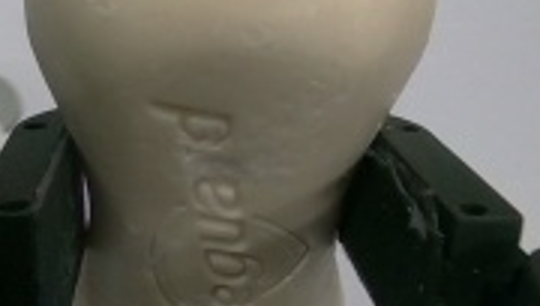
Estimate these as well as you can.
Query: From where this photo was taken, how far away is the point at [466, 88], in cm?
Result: approximately 27 cm
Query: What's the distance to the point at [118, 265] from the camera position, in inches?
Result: approximately 4 in
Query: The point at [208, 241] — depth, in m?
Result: approximately 0.09 m
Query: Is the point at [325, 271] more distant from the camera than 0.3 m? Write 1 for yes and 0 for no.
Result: 0
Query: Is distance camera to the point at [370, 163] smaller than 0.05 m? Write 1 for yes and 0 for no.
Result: 0
